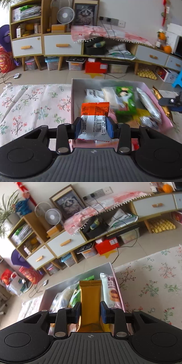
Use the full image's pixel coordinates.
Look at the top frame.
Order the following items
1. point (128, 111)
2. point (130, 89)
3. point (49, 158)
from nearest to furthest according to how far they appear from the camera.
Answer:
point (49, 158) → point (128, 111) → point (130, 89)

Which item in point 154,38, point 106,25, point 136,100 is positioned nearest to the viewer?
point 136,100

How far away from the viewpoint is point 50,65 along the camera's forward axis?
1030 millimetres

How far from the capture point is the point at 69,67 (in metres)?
1.07

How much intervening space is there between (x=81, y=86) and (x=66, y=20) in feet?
2.85

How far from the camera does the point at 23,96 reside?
11.10 inches

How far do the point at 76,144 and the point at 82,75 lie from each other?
90.6cm

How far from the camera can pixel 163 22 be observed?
899mm

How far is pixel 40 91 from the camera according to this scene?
0.31 m

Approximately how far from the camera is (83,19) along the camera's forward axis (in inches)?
36.99

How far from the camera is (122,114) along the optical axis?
0.793 ft

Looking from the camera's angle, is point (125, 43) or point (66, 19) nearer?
point (66, 19)

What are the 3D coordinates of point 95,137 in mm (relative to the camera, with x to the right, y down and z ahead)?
(6, 61, 127)

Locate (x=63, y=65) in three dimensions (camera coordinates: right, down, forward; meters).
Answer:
(-0.299, -0.282, 1.086)

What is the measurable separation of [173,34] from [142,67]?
0.65 m

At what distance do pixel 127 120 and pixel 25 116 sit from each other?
25.9cm

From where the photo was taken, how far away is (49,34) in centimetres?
79.1

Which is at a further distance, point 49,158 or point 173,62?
point 173,62

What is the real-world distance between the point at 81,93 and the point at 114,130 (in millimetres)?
222

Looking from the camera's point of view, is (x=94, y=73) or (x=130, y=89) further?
(x=94, y=73)

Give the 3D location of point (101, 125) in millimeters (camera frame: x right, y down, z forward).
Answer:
(14, 46, 134)

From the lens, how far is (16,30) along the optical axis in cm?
71.8

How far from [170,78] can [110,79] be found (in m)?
0.89
